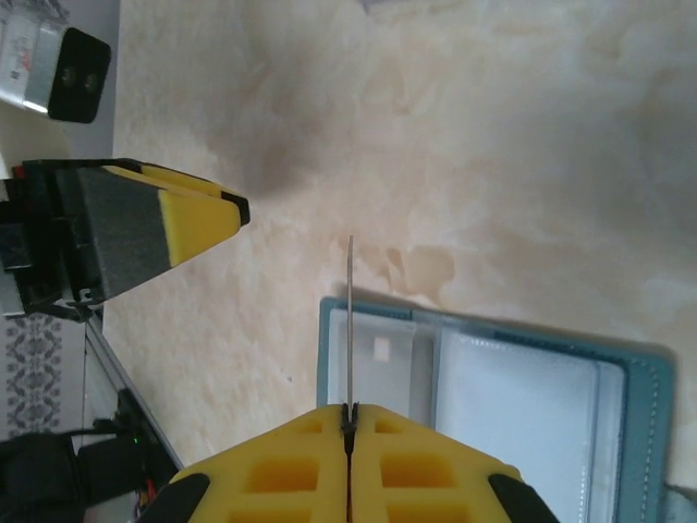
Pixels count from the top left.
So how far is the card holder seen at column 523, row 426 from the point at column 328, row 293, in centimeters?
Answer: The distance is about 13 centimeters.
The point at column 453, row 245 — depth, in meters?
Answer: That's 0.19 meters.
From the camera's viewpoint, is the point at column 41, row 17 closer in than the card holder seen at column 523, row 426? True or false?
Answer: false
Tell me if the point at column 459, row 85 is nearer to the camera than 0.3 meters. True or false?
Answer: true
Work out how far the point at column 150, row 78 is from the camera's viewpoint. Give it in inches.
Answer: The depth is 17 inches.
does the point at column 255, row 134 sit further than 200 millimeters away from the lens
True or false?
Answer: true
